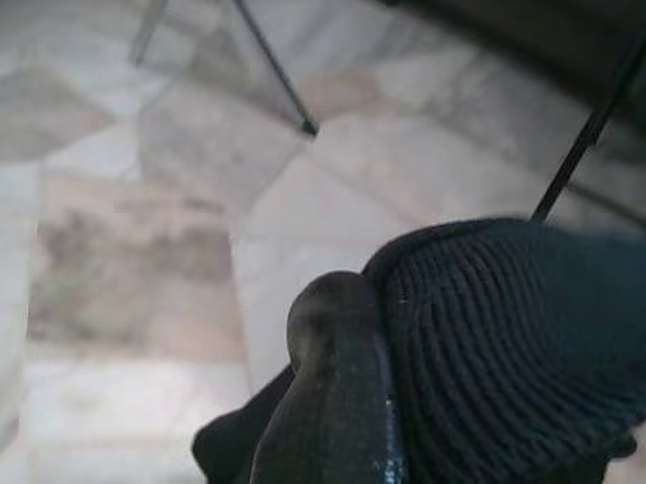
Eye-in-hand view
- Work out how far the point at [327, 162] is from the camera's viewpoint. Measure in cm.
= 104.9
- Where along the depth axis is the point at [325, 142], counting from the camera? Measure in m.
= 1.080
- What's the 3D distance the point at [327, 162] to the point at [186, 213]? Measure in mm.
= 269
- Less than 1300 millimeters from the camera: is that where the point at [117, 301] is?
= yes
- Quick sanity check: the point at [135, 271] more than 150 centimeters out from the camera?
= no
